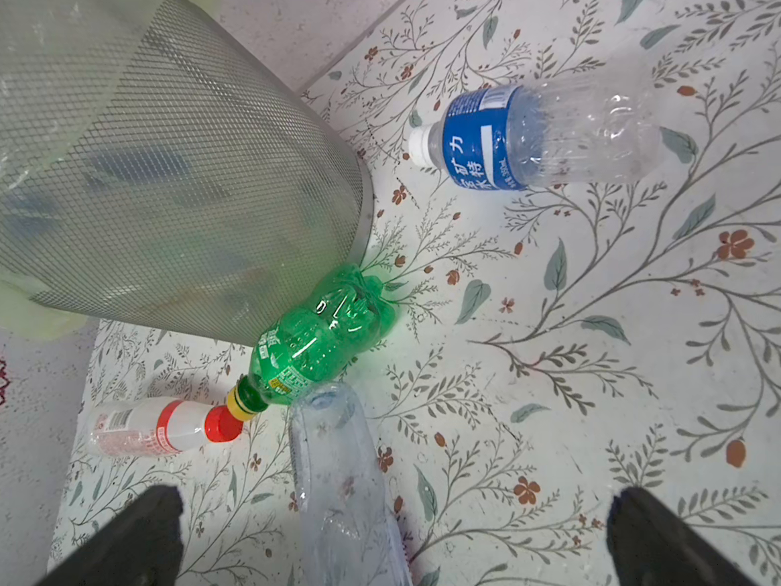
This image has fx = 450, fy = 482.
Looking from the camera, should the label 'the blue-labelled bottle at pixel (x=548, y=131) is on the left of the green bottle at pixel (x=343, y=319)' be rejected? Yes.
If this photo were rotated 180 degrees, would the blue-labelled bottle at pixel (x=548, y=131) end up left of centre? Yes.
Sweeping your gaze up the frame from its lower edge, which would you notice first, the green bottle at pixel (x=343, y=319) or the blue-labelled bottle at pixel (x=548, y=131)? The green bottle.
